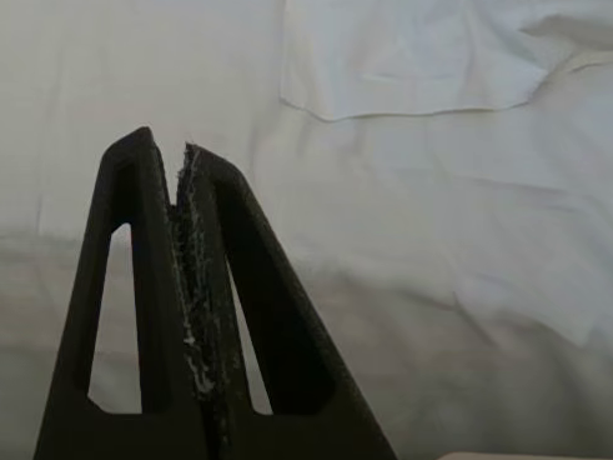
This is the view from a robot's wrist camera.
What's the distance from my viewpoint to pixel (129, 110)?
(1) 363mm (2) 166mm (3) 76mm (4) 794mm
(1)
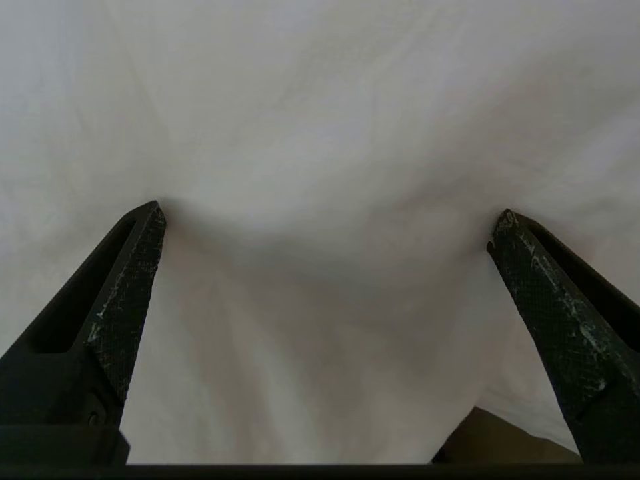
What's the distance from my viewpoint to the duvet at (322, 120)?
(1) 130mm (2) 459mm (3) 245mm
(1)
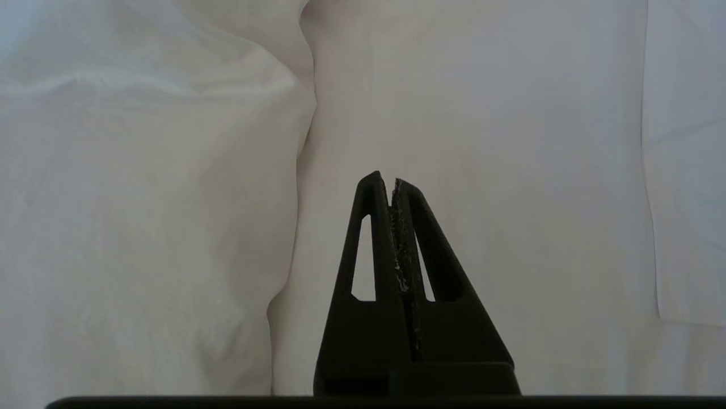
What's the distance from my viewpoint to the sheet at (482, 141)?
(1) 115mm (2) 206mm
(2)
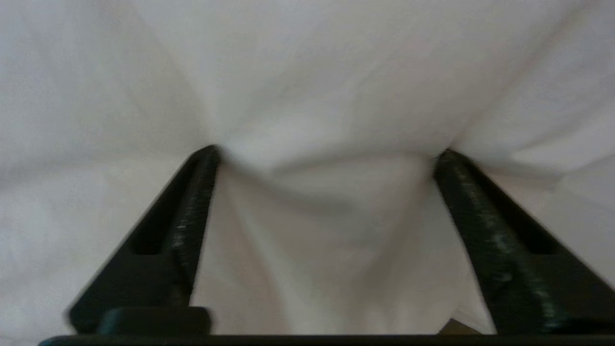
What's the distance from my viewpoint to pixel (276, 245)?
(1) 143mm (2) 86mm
(1)
